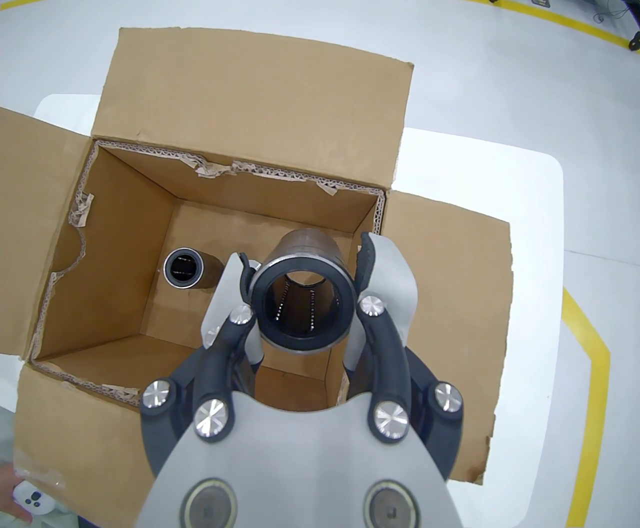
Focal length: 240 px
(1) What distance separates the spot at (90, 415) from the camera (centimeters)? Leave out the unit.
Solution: 18.9
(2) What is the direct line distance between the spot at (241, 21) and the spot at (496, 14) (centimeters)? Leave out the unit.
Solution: 147.2
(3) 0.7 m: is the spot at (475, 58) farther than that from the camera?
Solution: yes
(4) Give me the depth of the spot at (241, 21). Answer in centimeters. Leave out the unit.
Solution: 122.6
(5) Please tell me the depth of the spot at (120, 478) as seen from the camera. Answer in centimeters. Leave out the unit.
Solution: 18.1
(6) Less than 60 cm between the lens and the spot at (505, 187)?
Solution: yes
